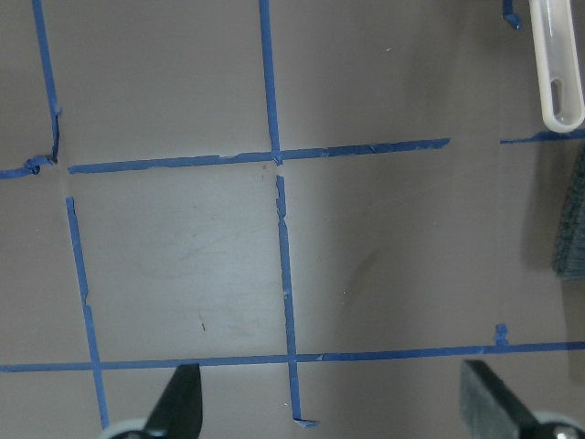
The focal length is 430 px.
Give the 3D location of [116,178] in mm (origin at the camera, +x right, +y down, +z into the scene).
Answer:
(-206, -46, 480)

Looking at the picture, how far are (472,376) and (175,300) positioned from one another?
426 millimetres

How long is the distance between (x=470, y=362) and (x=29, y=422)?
2.020 ft

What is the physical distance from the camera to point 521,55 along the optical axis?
1.429ft

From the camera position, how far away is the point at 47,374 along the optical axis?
53.4 centimetres

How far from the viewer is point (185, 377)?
0.131 meters

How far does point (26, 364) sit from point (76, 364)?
0.215 ft

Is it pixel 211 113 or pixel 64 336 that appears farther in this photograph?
pixel 64 336

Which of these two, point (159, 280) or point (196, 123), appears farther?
point (159, 280)

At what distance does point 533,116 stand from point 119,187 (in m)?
0.455

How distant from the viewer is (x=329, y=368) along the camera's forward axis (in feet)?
1.693

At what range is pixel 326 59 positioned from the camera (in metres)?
0.445

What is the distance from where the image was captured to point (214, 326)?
51.2 cm

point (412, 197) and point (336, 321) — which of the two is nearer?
point (412, 197)

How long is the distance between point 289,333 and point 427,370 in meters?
0.171

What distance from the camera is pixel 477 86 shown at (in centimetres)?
44.4

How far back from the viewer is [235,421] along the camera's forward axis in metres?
0.535

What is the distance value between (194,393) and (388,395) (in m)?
0.441

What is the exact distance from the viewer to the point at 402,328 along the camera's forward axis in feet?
1.646

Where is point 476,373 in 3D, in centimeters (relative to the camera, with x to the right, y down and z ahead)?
(5.5, 4.8, 13.3)

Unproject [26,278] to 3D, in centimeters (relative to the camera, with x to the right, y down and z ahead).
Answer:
(-32.6, 7.0, 50.9)
